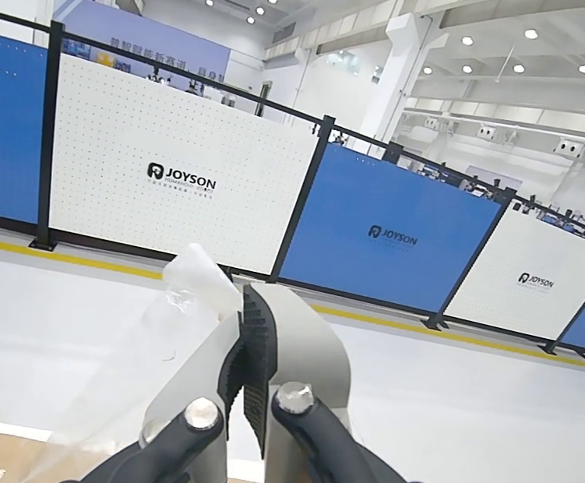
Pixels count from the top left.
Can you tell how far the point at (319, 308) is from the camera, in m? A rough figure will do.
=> ~2.6m
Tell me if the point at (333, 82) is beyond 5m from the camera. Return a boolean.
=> true
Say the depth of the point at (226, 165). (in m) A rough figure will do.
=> ~2.2m
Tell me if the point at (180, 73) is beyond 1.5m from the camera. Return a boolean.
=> true
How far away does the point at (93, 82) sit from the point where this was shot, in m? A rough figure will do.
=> ~1.9m
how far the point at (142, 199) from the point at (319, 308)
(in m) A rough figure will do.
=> ~1.3m
